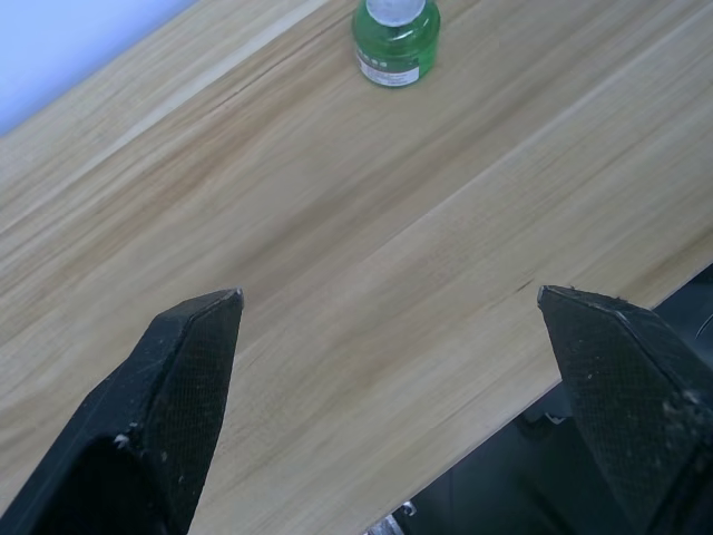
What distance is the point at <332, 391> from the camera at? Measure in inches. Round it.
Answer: 9 inches
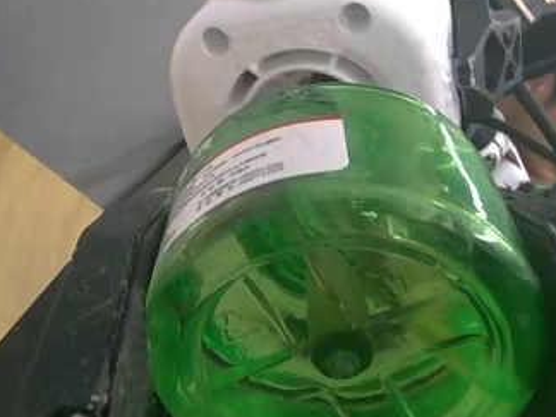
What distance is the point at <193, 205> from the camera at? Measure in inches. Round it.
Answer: 3 inches
